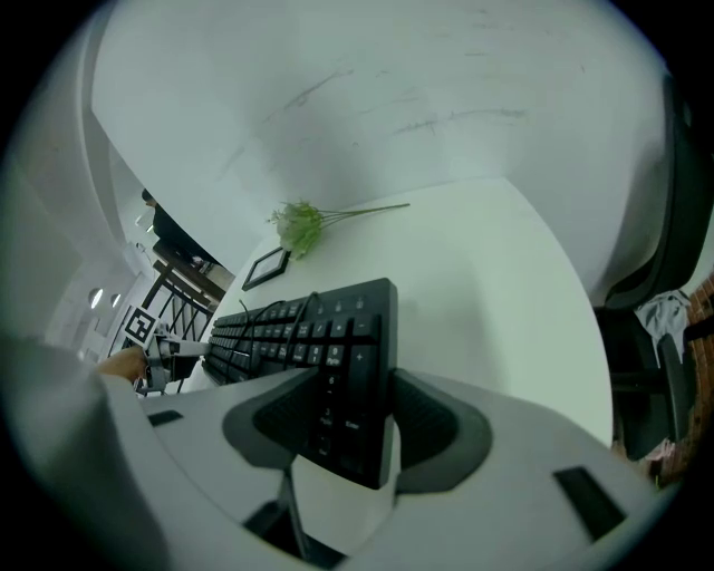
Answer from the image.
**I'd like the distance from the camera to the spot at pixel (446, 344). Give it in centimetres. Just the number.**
15.8

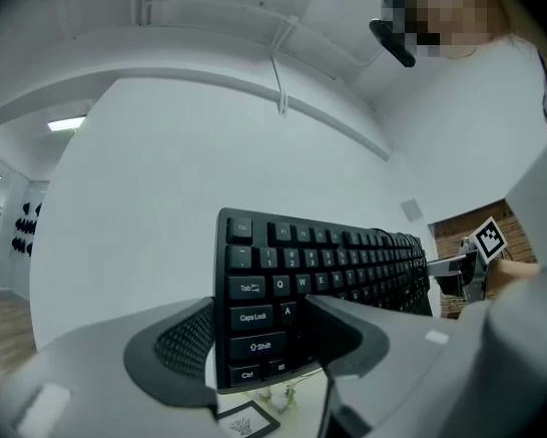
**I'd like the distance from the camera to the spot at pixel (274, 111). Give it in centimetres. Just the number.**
79.5

